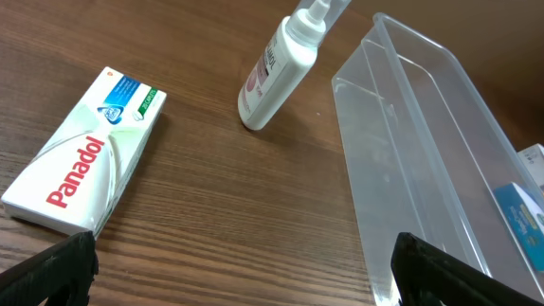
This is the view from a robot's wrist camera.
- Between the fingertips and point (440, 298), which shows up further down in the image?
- Point (440, 298)
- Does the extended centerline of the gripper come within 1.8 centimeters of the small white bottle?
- No
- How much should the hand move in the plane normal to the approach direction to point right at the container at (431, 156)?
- Right 14.1 centimeters, down 4.2 centimeters
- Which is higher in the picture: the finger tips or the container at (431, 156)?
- The container at (431, 156)
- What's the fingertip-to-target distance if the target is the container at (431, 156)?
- About 19.7 centimeters
